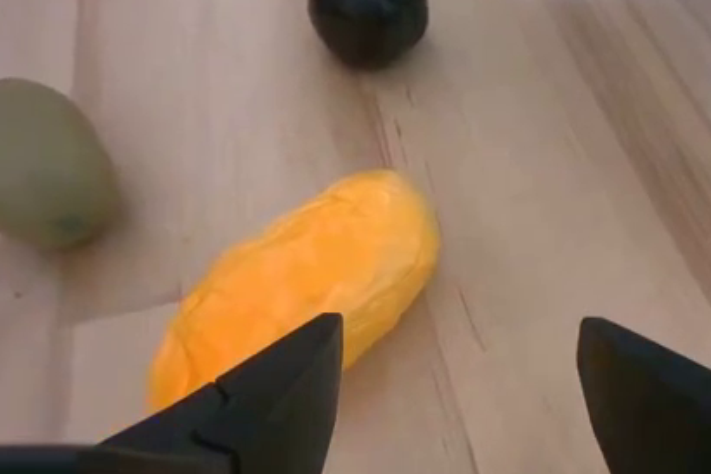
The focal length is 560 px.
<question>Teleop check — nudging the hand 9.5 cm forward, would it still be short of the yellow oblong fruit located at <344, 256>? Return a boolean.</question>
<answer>false</answer>
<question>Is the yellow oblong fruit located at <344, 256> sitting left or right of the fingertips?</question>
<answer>left</answer>
